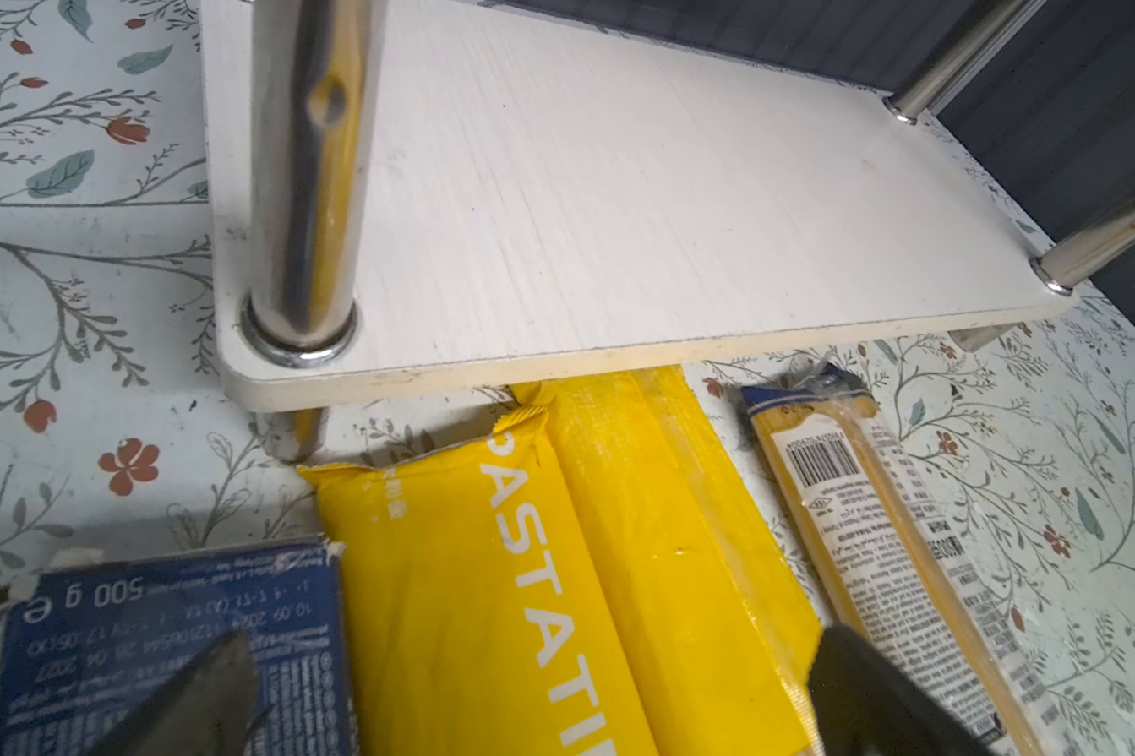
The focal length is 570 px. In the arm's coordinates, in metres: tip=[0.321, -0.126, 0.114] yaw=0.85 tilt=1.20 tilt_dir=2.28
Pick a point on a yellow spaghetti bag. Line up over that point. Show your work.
Yellow spaghetti bag: pixel (501, 720)
Spot straight below the gripper: (435, 724)
Gap right in the picture ~ 0.017 m
Gap up in the picture ~ 0.002 m
Picture right, in the arm's axes = (cos(yaw), sin(yaw)) = (cos(0.85), sin(0.85)) = (0.660, 0.751)
Picture up, in the arm's axes = (-sin(yaw), cos(yaw)) = (-0.751, 0.660)
Move = gap right * picture right + gap up * picture up = 0.017 * (0.660, 0.751) + 0.002 * (-0.751, 0.660) = (0.010, 0.014) m
New position = tip + move = (0.321, -0.126) + (0.010, 0.014) = (0.331, -0.112) m
Length of the move = sqrt(0.010**2 + 0.014**2) = 0.017 m
Already lined up (within 0.02 m)? 0.017 < 0.02, so yes
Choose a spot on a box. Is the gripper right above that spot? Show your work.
Box: pixel (112, 624)
Spot straight below the gripper: (435, 724)
Gap right in the picture ~ -0.079 m
Gap up in the picture ~ 0.013 m
Picture right, in the arm's axes = (cos(yaw), sin(yaw)) = (cos(0.85), sin(0.85)) = (0.660, 0.751)
Picture up, in the arm's axes = (-sin(yaw), cos(yaw)) = (-0.751, 0.660)
Move = gap right * picture right + gap up * picture up = -0.079 * (0.660, 0.751) + 0.013 * (-0.751, 0.660) = (-0.062, -0.051) m
New position = tip + move = (0.321, -0.126) + (-0.062, -0.051) = (0.259, -0.177) m
Length of the move = sqrt((-0.062)**2 + (-0.051)**2) = 0.080 m
Lined up (within 0.02 m)? 0.080 >= 0.02, so no
